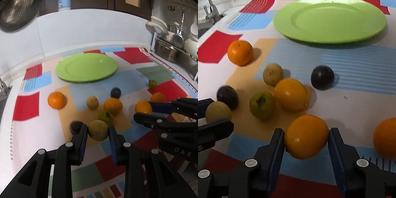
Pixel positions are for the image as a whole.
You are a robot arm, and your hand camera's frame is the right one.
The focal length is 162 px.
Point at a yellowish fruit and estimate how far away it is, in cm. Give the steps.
Location: (273, 73)
Endpoints: (264, 82), (280, 66)
Apparent size = √((280 − 264)² + (82 − 66)²) = 23 px
Actual size ≈ 2.7 cm
Depth = focal length × actual size / apparent size = 162 × 2.7 / 23 = 19.0 cm
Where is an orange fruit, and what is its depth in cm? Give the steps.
Location: (305, 136)
Endpoints: (290, 154), (321, 118)
Apparent size = √((321 − 290)² + (154 − 118)²) = 48 px
Actual size ≈ 3.3 cm
Depth = focal length × actual size / apparent size = 162 × 3.3 / 48 = 11.1 cm
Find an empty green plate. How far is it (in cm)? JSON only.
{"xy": [330, 20], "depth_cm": 29.3}
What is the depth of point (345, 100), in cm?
17.5
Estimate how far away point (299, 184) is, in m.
0.122
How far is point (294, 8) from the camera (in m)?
0.327
